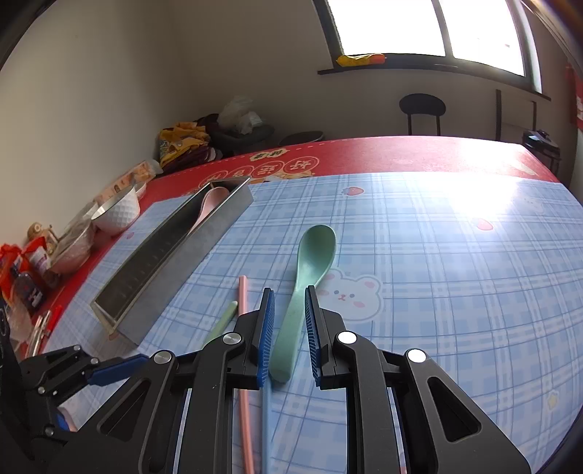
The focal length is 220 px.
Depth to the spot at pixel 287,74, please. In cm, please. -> As far as I can tell, the spot at pixel 287,74 is 95.0 centimeters from the camera.
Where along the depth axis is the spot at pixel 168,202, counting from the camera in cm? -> Seen from the camera, the spot at pixel 168,202 lies at a depth of 47.4 centimeters.
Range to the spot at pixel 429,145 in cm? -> The distance from the camera to the spot at pixel 429,145 is 36.7 centimeters.
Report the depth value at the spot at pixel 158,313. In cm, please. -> Seen from the camera, the spot at pixel 158,313 lies at a depth of 21.0 centimeters.
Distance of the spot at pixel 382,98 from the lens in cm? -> The spot at pixel 382,98 sits 90.2 centimeters from the camera.
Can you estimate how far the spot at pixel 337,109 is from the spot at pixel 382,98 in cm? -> In the real scene, the spot at pixel 382,98 and the spot at pixel 337,109 are separated by 25.2 centimeters, point to point.
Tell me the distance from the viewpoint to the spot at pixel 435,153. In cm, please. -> The range from the camera to the spot at pixel 435,153 is 33.6 centimeters.
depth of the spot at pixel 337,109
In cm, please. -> From where the picture was taken, the spot at pixel 337,109 is about 101.5 centimeters away.
